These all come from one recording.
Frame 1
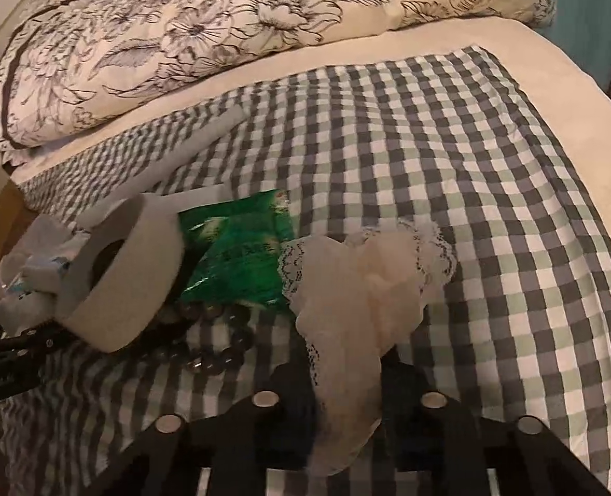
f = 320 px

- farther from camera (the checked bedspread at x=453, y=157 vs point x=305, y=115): point x=305, y=115
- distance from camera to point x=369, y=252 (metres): 0.103
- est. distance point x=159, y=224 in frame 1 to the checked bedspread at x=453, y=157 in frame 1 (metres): 0.170
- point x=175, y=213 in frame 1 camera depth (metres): 0.167
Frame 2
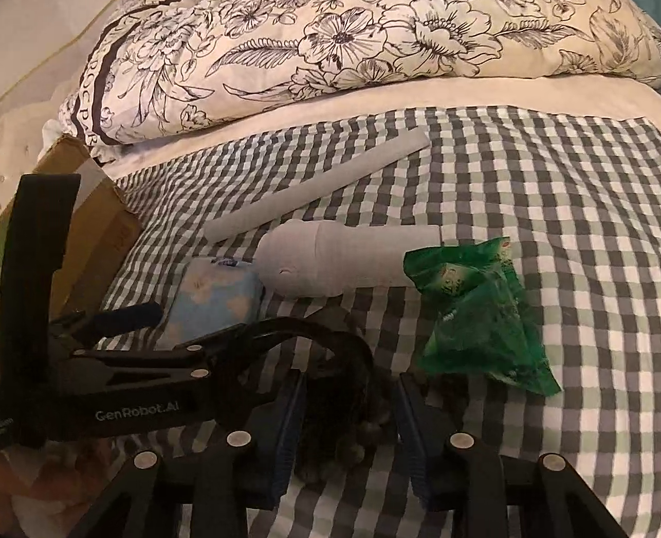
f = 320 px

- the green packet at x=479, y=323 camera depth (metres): 0.116
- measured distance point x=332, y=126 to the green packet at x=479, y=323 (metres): 0.251
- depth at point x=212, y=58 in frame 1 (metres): 0.351
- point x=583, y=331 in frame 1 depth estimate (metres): 0.097
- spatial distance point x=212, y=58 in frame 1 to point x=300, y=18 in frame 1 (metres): 0.121
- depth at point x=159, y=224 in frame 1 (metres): 0.143
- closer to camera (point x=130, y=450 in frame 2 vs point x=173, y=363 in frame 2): point x=173, y=363 in frame 2
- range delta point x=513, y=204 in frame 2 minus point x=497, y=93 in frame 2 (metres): -0.096
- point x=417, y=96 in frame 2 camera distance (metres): 0.300
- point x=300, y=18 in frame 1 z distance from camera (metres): 0.321
